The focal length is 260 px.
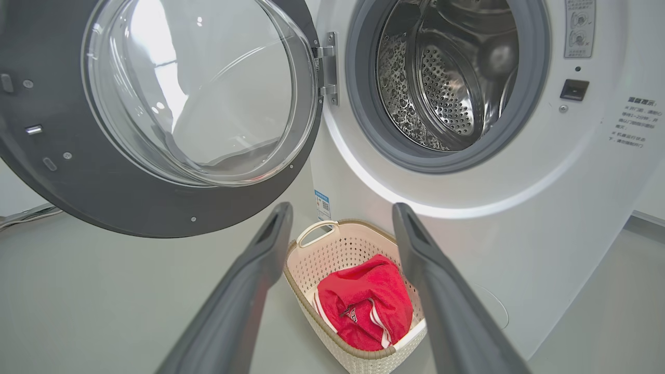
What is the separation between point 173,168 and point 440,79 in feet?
1.34

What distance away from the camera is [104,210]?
27.4 cm

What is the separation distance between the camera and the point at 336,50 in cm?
45.3

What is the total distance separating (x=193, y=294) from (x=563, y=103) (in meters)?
0.78

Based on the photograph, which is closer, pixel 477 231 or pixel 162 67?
pixel 162 67

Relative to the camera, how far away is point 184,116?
0.30m

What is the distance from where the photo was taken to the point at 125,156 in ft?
0.91

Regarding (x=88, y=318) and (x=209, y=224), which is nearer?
(x=209, y=224)

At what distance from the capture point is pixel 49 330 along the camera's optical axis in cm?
57.8

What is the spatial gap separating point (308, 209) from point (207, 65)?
65.0 cm

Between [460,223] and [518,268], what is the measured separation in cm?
10.8

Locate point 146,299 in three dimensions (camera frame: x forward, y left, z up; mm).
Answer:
(637, 465, -232)

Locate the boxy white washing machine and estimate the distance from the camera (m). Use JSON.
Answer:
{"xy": [571, 208], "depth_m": 0.307}

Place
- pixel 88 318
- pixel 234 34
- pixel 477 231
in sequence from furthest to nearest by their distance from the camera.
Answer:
pixel 88 318 > pixel 477 231 > pixel 234 34

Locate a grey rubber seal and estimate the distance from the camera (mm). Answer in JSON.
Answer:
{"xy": [359, 111], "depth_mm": 492}

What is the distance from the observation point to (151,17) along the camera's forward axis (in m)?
0.26

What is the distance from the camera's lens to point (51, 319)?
23.64 inches

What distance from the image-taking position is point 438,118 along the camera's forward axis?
41.3cm

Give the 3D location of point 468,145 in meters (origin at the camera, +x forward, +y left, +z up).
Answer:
(0.388, -0.210, 0.095)
